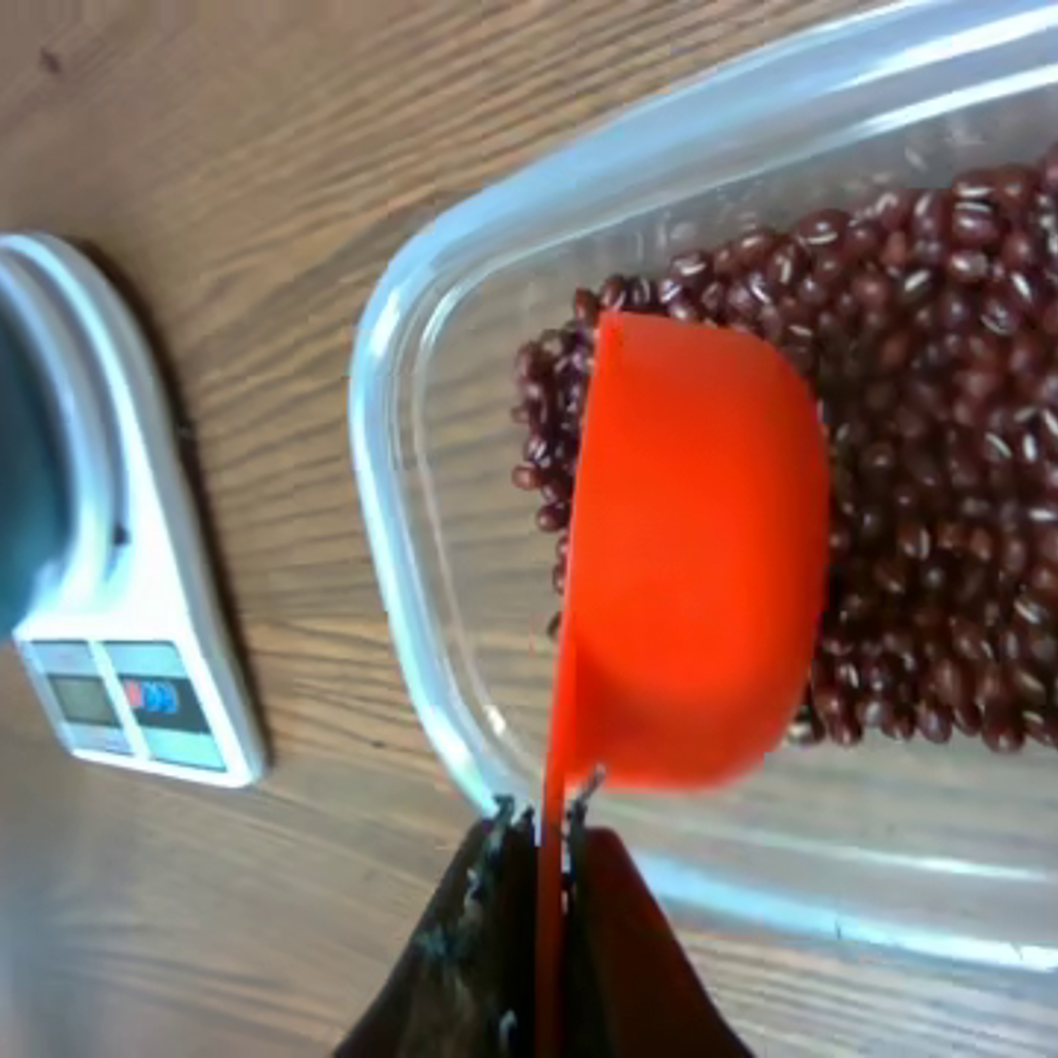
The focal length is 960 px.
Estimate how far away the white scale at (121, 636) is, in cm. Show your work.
Real span ≈ 21.5 cm
Edges: (11, 237), (163, 774)
Span in pixels = sqrt((163 - 11)^2 + (774 - 237)^2) = 558 px
Distance from the camera = focal length * real span / span in pixels = 960 * 21.5 / 558 = 37.0 cm
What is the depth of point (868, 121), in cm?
11.8
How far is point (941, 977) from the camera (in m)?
0.21
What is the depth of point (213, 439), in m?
0.34
